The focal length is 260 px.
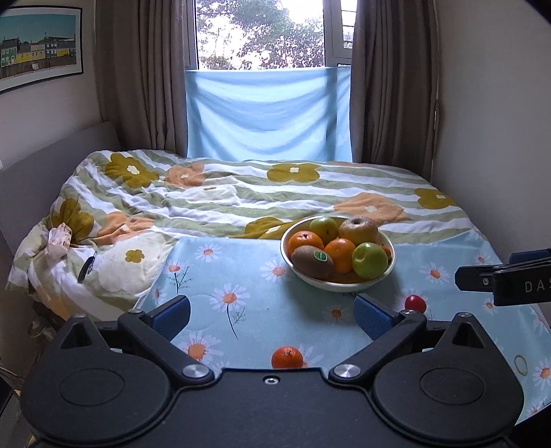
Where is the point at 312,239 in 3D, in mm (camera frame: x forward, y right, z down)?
(418, 67, 1)

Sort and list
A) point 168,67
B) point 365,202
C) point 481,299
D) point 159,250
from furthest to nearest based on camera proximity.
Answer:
point 168,67 > point 365,202 > point 159,250 > point 481,299

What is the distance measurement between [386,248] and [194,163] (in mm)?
1281

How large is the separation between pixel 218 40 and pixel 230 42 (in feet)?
0.28

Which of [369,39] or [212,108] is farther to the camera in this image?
[212,108]

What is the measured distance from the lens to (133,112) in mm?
1398

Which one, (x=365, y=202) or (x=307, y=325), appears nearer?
(x=307, y=325)

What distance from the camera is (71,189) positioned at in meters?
0.91

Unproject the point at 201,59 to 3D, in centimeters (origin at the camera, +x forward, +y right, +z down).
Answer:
(140.4, -47.7, -122.9)

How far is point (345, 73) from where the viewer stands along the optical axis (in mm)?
1368

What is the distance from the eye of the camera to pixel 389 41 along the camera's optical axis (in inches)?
41.33

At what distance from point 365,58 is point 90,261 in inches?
67.82

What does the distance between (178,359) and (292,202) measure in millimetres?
990

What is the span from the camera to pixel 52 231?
2.522ft

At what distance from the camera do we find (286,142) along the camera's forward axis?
1.66 m

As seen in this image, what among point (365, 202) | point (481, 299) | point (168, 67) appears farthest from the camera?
point (168, 67)

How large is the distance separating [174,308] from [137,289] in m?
0.66

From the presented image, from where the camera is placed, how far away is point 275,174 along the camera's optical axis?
49.44 inches

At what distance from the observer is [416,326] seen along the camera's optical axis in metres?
0.08

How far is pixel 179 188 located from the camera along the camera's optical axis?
122.1 centimetres

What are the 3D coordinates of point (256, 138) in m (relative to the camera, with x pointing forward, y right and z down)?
(1.660, -0.103, -0.688)

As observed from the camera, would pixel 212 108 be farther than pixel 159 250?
Yes

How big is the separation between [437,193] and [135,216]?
4.698 feet
